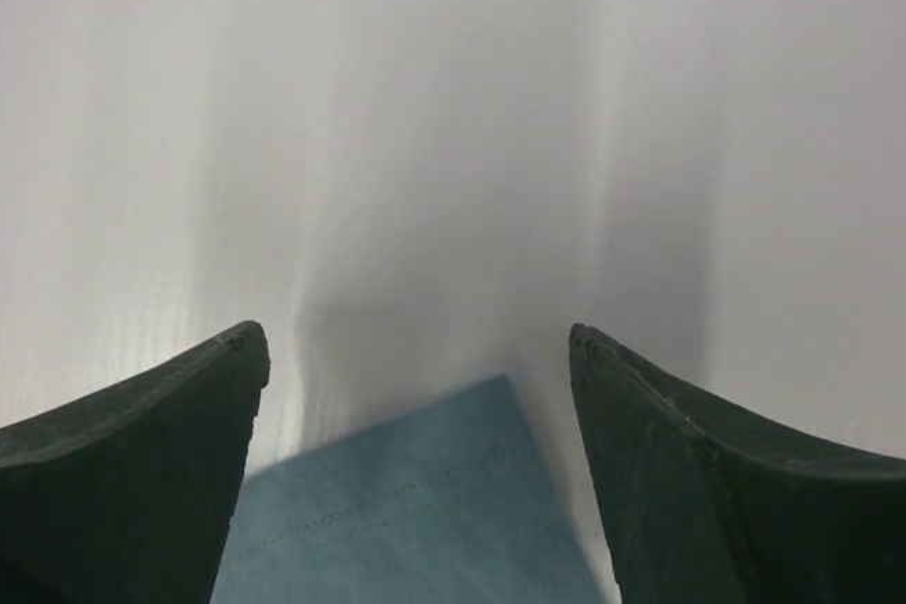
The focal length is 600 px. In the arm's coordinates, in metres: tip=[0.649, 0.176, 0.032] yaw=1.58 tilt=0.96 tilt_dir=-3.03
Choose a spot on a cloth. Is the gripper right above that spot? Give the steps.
Cloth: at (411, 514)
Where the gripper would land: (424, 338)
Error right in the image ≈ -0.004 m
Error up in the image ≈ -0.046 m
Image right, in the arm's axes = (cos(yaw), sin(yaw)) = (cos(1.58), sin(1.58)) = (-0.009, 1.000)
Image up, in the arm's axes = (-sin(yaw), cos(yaw)) = (-1.000, -0.009)
Move = error right * image right + error up * image up = -0.004 * (-0.009, 1.000) + (-0.046) * (-1.000, -0.009) = (0.046, -0.004) m
New position = tip + move = (0.649, 0.176) + (0.046, -0.004) = (0.695, 0.172) m
Length of the move = sqrt(0.046^2 + (-0.004)^2) = 0.046 m
Lined up (within 0.02 m)? 0.046 >= 0.02, so no
